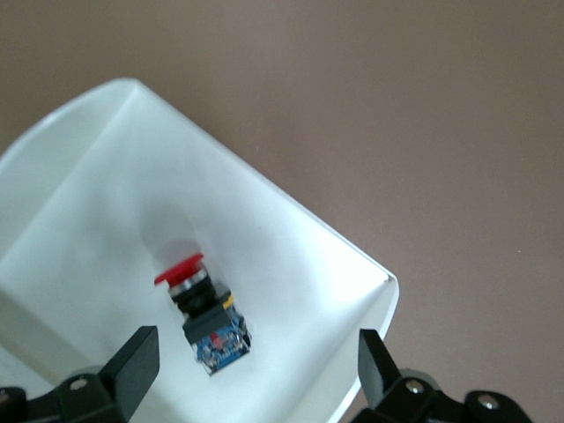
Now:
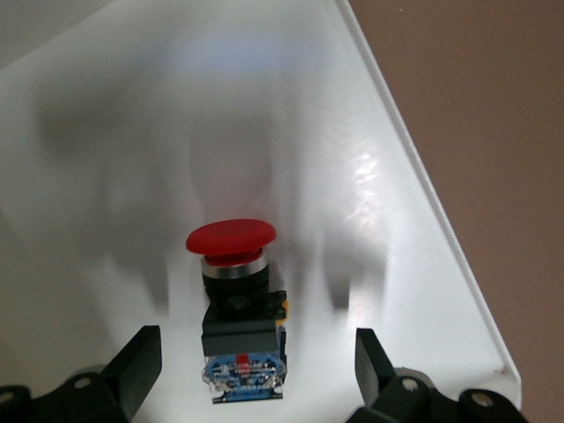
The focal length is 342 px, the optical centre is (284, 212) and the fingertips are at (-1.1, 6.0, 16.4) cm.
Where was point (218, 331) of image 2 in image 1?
[192, 326]
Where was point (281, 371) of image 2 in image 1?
[241, 334]
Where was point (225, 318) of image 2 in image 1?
[193, 316]
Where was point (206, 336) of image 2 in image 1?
[187, 332]
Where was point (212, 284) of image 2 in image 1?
[178, 299]
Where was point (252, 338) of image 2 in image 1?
[213, 321]
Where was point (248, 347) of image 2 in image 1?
[213, 328]
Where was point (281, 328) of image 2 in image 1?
[231, 306]
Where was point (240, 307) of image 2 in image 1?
[198, 305]
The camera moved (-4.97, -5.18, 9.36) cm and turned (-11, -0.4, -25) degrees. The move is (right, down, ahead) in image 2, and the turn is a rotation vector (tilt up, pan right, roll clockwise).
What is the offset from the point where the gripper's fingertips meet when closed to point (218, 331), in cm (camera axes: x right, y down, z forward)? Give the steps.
Same point in image 1: (192, 326)
Lens distortion: small
Corrected for the turn = (192, 326) rotated by (11, 0.4, 25) degrees = (173, 212)
Disparity in y = 212 - 331 = -119 px
Pixels from centre = 212 - 212 = 0 px
Depth = (focal length × move down - pixels from centre × move ahead) / disparity = (342 × (-5.18) - 0 × 9.36) / (-119) = (-1771.56 - 0) / (-119) = -1771.56 / (-119) = 14.9 cm
Right of the camera = (x - centre x) × depth / focal length = (218 - 284) × 14.9 / 342 = -2.9 cm
Down from the camera = (y - centre y) × depth / focal length = (331 - 212) × 14.9 / 342 = 5.2 cm
Offset = (right, down, depth) - fingertips = (-2.9, 5.2, 14.9) - (-1.1, 6.0, 16.4) = (-1.8, -0.8, -1.5) cm
Between the fingers? yes
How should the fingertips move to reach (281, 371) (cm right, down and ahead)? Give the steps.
Same point in image 1: (241, 334)
Lens distortion: small
Corrected for the turn = (241, 334) rotated by (11, 0.4, 25) degrees = (213, 238)
Disparity in y = 238 - 371 = -133 px
Pixels from centre = 238 - 212 = 26 px
Depth = (focal length × move down - pixels from centre × move ahead) / disparity = (342 × (-5.18) - 26 × 9.36) / (-133) = (-1771.56 - 243.36) / (-133) = -2014.92 / (-133) = 15.1 cm
Right of the camera = (x - centre x) × depth / focal length = (281 - 284) × 15.1 / 342 = -0.1 cm
Down from the camera = (y - centre y) × depth / focal length = (371 - 212) × 15.1 / 342 = 7.0 cm
Offset = (right, down, depth) - fingertips = (-0.1, 7.0, 15.1) - (-1.1, 6.0, 16.4) = (1.0, 1.0, -1.3) cm
Between the fingers? yes
